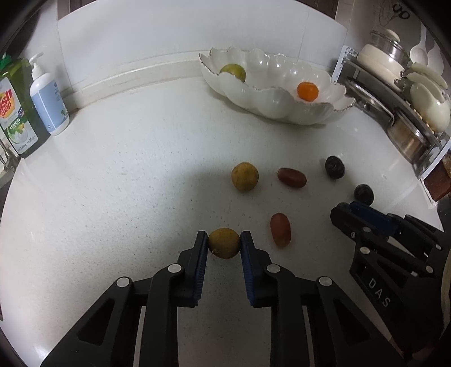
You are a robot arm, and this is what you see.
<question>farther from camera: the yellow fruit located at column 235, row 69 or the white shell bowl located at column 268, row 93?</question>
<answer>the yellow fruit</answer>
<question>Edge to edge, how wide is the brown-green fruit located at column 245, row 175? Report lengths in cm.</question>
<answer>approx. 2.6 cm</answer>
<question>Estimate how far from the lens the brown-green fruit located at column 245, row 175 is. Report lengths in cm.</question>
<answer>approx. 15.4 cm</answer>
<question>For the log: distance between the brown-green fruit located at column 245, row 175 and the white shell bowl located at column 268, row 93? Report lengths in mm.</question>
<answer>approx. 102 mm</answer>
